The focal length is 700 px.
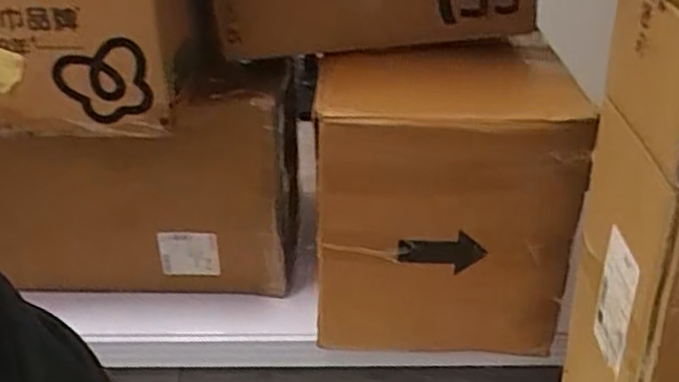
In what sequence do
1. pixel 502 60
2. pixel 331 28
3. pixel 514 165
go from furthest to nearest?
1. pixel 331 28
2. pixel 502 60
3. pixel 514 165

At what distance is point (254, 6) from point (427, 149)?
618mm

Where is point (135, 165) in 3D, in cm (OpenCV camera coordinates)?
(-26.4, -3.3, 91.4)

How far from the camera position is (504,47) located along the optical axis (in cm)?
87.0

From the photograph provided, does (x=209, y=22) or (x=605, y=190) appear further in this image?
(x=209, y=22)

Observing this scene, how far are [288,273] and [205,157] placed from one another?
22.7 cm

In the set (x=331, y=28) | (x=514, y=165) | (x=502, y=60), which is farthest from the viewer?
(x=331, y=28)

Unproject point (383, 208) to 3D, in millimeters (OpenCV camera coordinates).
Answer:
(50, 20, 798)

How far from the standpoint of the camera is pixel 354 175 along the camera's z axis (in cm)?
78.4

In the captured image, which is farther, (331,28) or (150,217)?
(331,28)

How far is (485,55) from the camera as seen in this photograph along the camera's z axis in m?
0.880

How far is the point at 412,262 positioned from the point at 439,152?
0.143 meters

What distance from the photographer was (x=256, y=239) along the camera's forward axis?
955 mm

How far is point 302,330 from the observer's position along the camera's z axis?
3.101 ft

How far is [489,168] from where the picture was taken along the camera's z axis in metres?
0.767

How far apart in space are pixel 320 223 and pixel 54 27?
0.347m

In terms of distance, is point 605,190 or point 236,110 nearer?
point 605,190

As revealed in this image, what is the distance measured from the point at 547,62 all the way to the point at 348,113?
0.885ft

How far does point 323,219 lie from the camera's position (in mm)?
798

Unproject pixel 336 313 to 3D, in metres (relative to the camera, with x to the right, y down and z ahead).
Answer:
(-0.004, 0.155, 0.886)

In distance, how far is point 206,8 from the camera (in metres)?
0.874

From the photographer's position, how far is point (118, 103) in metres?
0.765

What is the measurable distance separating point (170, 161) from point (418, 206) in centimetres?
32.4
